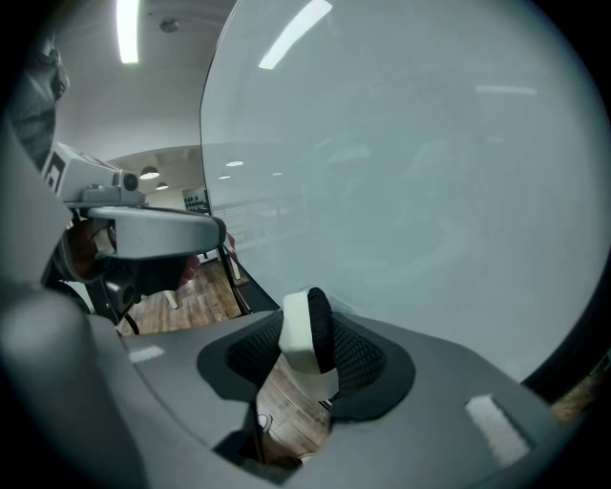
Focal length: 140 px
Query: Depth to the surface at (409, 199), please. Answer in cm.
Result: 6.6 centimeters
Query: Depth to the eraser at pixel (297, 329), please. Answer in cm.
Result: 9.6 centimeters
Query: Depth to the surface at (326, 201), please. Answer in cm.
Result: 11.2 centimeters
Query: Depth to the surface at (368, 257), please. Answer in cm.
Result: 9.7 centimeters
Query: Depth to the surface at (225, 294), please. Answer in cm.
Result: 176.5 centimeters
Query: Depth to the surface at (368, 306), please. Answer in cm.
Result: 10.9 centimeters
